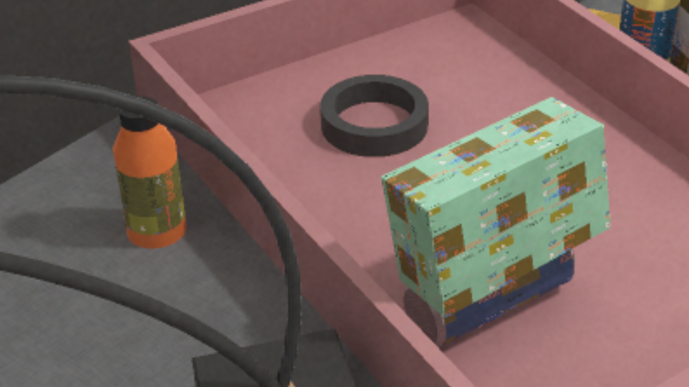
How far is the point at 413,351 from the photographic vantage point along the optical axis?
0.829 m

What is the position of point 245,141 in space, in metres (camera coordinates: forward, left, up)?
(1.135, 0.091, 0.048)

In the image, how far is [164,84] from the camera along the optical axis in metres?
1.094

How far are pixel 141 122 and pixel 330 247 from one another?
0.181 metres

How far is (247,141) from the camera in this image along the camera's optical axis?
1.135 metres

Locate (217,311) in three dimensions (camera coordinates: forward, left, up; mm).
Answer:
(967, 98, -92)

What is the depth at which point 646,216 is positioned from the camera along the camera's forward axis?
1.037 m

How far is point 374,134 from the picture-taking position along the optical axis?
1099 mm

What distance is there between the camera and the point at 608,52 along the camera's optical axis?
45.21 inches

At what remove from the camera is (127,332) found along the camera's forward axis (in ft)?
3.127

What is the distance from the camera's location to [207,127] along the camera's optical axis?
1.035m

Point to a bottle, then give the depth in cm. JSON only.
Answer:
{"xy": [653, 0], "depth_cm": 115.7}
